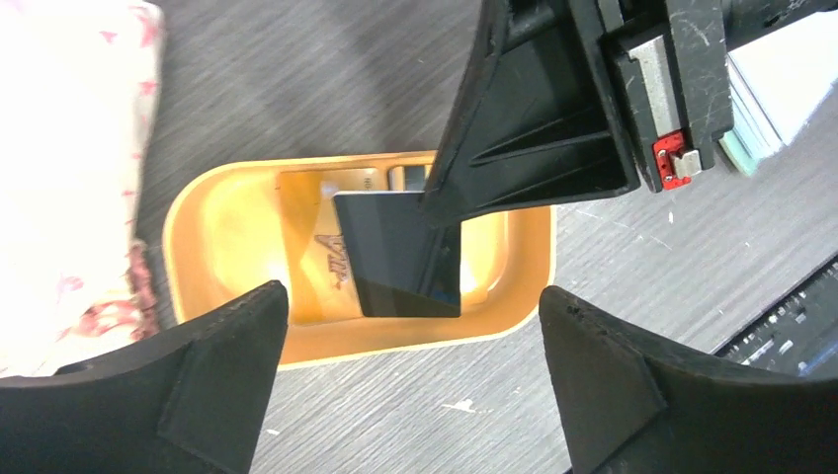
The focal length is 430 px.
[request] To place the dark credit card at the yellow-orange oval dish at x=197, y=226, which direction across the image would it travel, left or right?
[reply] left
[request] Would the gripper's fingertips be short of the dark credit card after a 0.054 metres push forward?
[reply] no
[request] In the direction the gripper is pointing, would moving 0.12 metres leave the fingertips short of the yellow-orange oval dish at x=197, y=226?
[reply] no
